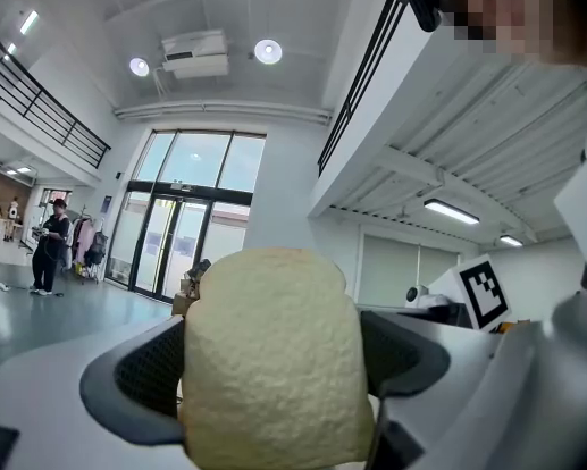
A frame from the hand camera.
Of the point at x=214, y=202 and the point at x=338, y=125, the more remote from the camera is the point at x=214, y=202.
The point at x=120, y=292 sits 252 cm from the camera.
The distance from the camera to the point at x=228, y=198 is 353 cm.
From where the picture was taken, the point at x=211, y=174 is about 362 cm away.
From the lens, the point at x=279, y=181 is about 348 cm away.
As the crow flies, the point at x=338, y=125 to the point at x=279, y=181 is 157 cm.
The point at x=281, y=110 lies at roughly 348 cm from the camera.
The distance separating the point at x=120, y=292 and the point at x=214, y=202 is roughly 298 cm.
